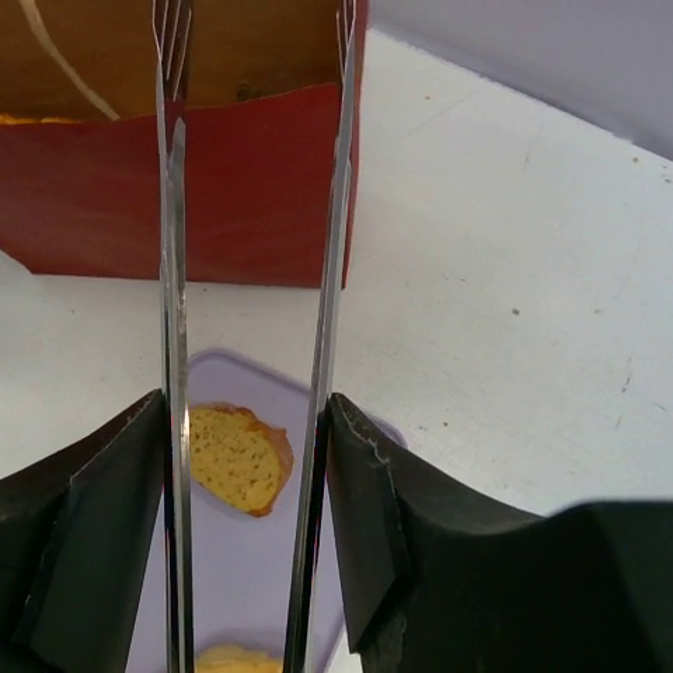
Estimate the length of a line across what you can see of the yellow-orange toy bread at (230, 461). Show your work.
Real size ≈ 7.5 cm
Opposite edges: (213, 494), (254, 416)
Size in pixels = sqrt((254 - 213)^2 + (494 - 416)^2) = 88 px
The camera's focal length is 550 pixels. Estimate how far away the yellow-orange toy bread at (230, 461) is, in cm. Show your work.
Depth = focal length * real size / size in pixels = 550 * 7.5 / 88 = 46.9 cm
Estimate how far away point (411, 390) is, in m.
0.497
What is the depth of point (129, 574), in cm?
10.9
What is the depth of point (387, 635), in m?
0.077
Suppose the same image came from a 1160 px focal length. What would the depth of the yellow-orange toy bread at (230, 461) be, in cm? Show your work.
Depth = focal length * real size / size in pixels = 1160 * 7.5 / 88 = 98.9 cm
